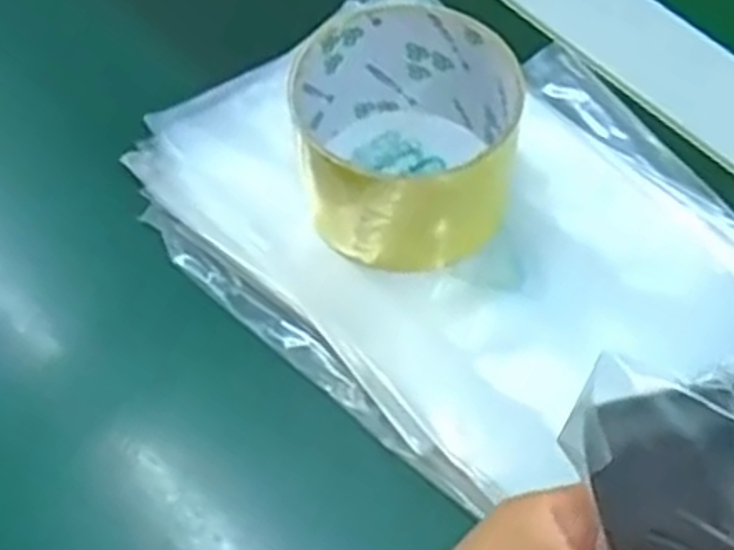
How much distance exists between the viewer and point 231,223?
0.40m

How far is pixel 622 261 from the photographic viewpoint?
38.4cm

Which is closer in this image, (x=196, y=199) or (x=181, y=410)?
(x=196, y=199)

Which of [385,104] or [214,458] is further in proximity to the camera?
[214,458]

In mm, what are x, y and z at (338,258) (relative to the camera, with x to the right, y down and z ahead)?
(-10, -6, 388)

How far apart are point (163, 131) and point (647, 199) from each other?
0.20 metres

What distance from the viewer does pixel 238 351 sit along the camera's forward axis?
0.76 m

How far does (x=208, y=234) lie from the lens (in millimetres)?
399

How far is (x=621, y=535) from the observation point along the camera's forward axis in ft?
0.75

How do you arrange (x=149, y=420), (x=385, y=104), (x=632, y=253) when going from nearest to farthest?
1. (x=632, y=253)
2. (x=385, y=104)
3. (x=149, y=420)

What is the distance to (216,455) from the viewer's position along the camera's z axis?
0.79m

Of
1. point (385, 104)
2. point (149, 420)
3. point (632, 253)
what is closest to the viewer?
point (632, 253)

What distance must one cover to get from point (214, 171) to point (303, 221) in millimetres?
43

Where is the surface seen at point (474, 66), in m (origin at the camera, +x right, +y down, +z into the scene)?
(0.041, -0.079, 0.393)

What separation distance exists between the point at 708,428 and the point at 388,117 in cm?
23.3

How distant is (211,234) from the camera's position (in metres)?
0.40

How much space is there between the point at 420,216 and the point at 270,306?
0.07 meters

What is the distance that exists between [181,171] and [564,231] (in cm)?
15.1

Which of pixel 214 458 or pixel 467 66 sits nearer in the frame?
pixel 467 66

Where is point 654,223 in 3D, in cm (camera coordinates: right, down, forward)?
(11.0, -2.0, 39.0)

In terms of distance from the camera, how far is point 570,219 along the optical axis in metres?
0.40

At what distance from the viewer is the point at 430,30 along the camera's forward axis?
0.39 m

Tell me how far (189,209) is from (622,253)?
16.6cm
